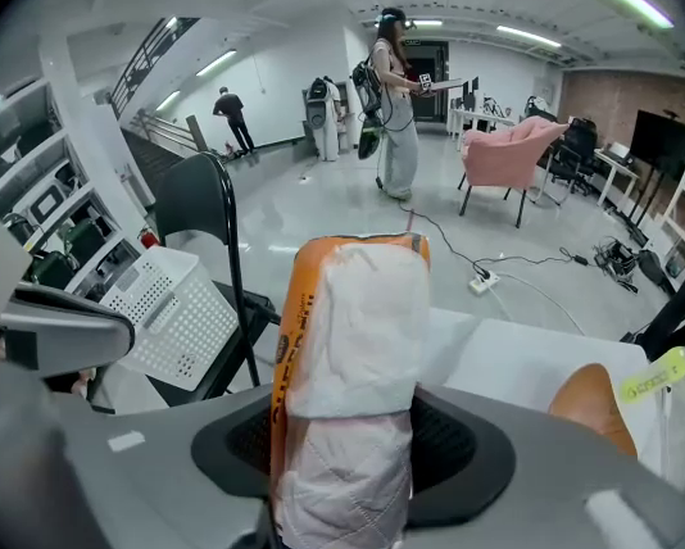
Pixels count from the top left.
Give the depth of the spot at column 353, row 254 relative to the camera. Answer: 9.8 cm
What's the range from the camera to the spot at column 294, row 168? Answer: 304.0 cm
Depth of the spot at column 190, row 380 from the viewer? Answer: 34.1 cm
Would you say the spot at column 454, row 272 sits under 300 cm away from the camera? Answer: Yep
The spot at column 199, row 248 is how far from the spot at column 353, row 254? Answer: 218.5 cm
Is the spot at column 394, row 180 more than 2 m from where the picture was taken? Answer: Nope
